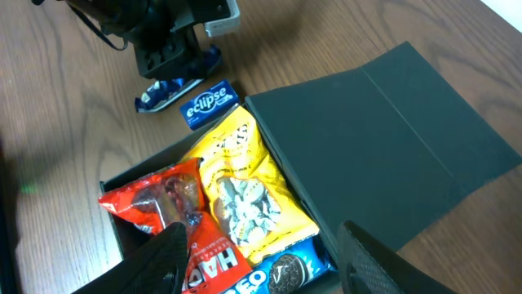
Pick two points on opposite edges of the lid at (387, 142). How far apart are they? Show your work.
True size ≈ 20.2 cm
Opposite edges: (346, 72), (434, 220)
Size in pixels = √((434 - 346)² + (220 - 72)²) = 172 px
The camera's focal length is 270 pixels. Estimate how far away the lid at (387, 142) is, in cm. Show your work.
Distance = focal length · true size / size in pixels = 270 · 20.2 / 172 = 31.7 cm
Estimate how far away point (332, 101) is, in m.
0.32
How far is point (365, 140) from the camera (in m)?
0.30
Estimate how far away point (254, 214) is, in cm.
26.8
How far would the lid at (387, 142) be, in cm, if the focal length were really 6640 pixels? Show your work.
Distance = focal length · true size / size in pixels = 6640 · 20.2 / 172 = 779.8 cm
